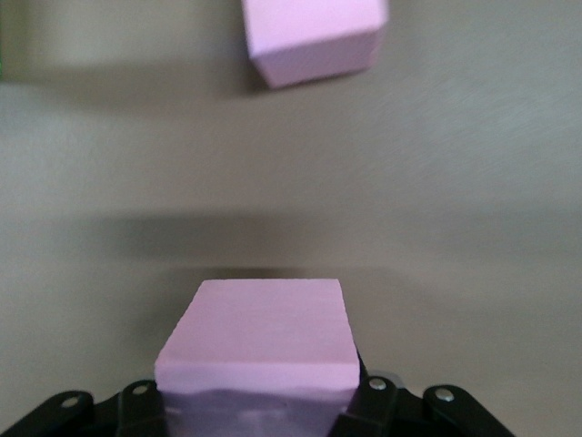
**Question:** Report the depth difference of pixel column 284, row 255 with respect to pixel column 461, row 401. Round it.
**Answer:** Depth difference is 0.12 m.

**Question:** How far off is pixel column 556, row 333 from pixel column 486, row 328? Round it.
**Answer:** About 0.04 m, straight-line.

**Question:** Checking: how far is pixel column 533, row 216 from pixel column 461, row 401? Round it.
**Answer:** 0.15 m

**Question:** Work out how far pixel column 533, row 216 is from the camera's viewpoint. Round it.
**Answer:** Pixel column 533, row 216 sits about 0.21 m away.

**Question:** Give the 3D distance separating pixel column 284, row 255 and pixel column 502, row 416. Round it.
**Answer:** 0.17 m

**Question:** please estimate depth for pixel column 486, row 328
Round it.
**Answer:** I'd estimate 0.22 m.

